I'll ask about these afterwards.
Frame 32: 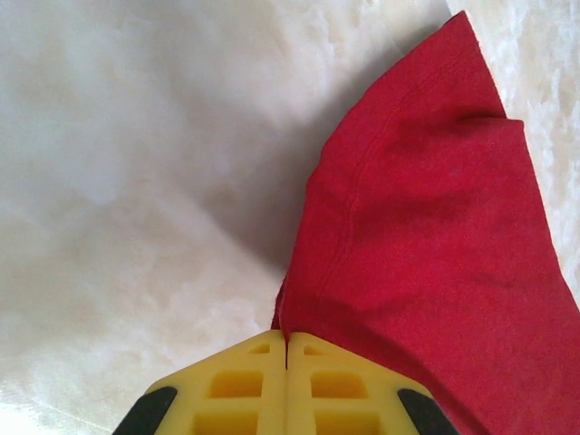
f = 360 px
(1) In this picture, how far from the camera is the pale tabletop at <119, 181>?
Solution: Somewhere near 4.8 inches.
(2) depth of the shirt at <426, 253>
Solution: Approximately 8.3 inches.
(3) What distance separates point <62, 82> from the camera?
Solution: 4.3 inches, roughly.
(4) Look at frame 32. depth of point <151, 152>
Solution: Estimated at 4.9 inches.
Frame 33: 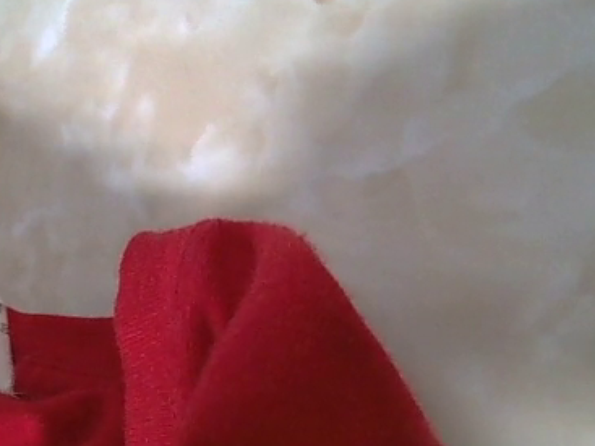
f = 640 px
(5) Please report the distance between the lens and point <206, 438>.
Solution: Depth: 2.8 inches.
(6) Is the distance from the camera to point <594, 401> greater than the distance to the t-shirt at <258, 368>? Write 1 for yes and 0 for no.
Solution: 1
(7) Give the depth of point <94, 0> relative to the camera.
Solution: 8.4 inches or so.
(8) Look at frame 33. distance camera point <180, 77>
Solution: The depth is 7.5 inches.
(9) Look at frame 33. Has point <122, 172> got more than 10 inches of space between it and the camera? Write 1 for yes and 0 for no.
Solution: 0
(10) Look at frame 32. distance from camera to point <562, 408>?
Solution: 13.0 inches, roughly.
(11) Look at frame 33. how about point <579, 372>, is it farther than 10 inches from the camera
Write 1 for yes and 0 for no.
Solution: 0
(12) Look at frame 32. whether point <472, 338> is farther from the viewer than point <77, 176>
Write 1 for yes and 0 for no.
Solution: 1
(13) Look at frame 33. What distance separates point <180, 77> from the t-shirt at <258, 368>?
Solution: I get 5.2 inches.
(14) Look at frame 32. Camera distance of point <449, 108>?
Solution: Somewhere near 8.1 inches.
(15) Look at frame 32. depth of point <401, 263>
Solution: Close to 7.9 inches.
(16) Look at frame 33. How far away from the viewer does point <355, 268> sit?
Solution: I'd estimate 6.0 inches.
